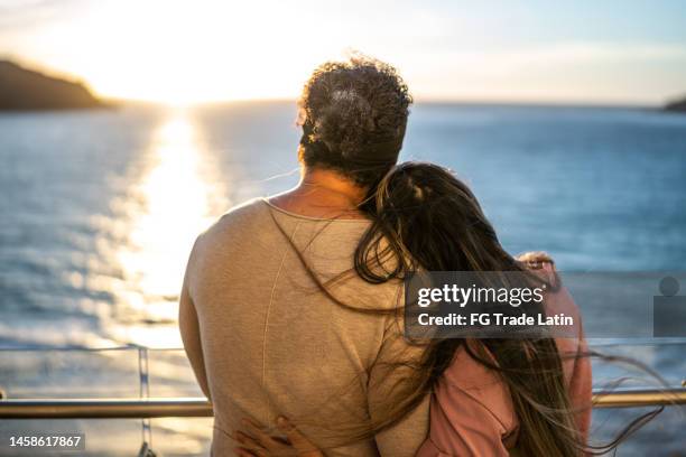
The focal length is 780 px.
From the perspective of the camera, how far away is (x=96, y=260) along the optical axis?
27.9 meters

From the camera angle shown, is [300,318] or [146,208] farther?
[146,208]

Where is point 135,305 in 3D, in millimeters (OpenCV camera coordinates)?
(-5614, 2073, 21156)

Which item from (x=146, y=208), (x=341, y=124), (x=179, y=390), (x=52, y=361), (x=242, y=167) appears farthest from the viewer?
(x=242, y=167)

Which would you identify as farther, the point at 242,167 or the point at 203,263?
the point at 242,167

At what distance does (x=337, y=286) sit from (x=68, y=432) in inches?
43.2

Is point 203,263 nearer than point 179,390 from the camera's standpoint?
Yes

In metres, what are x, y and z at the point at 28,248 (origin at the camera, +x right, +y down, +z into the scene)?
(-12.31, 0.77, 30.67)

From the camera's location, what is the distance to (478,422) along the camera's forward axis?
4.76 feet

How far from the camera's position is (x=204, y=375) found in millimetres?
1712

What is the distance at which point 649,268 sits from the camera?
95.8ft

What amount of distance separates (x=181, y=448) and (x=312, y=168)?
1.07 metres

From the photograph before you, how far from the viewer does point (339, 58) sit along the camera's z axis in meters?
1.50

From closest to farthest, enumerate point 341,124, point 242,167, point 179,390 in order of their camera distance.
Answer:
point 341,124 → point 179,390 → point 242,167

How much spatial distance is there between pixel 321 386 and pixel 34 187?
163 feet

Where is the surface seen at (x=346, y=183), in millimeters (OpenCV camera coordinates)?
(8, -88, 1516)

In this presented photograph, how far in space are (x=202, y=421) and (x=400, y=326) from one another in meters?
0.97

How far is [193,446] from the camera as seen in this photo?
7.22 ft

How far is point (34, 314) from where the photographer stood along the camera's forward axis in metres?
21.8

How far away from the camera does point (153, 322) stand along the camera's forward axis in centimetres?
1948

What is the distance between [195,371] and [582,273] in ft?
3.10

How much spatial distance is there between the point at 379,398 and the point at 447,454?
16cm

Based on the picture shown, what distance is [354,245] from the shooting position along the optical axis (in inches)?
57.3
